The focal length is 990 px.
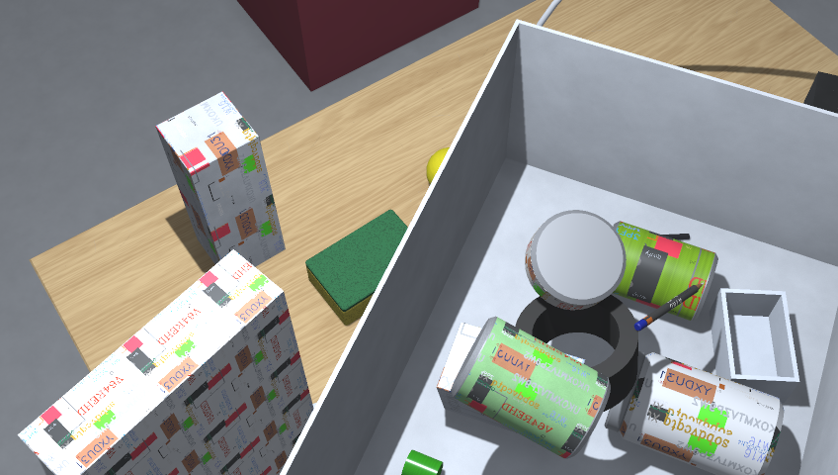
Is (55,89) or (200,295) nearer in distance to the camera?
(200,295)

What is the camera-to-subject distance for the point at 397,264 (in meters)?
0.84

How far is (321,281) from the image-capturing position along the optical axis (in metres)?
1.03

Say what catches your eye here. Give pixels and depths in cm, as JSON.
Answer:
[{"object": "jar", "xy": [699, 418], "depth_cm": 89.1}, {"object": "can", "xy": [664, 270], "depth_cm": 99.0}]

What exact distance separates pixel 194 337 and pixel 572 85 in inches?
19.91

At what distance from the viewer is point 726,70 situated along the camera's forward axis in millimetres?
1230

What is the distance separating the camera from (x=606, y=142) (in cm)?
106.2

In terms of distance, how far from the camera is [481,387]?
30.26 inches

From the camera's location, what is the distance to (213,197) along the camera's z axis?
3.124ft

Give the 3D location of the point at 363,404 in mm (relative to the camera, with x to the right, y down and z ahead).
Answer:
(-50, 149, 889)

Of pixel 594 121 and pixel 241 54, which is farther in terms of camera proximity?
pixel 241 54

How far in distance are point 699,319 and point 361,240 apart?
0.36 m

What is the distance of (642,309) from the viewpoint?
3.431 feet

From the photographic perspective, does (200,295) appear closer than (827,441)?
Yes

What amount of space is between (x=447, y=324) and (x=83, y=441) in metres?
0.47

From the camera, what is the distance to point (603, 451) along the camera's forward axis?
961 mm

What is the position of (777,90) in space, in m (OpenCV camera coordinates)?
(0.438, -0.179, 1.211)

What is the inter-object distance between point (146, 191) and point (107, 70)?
367 millimetres
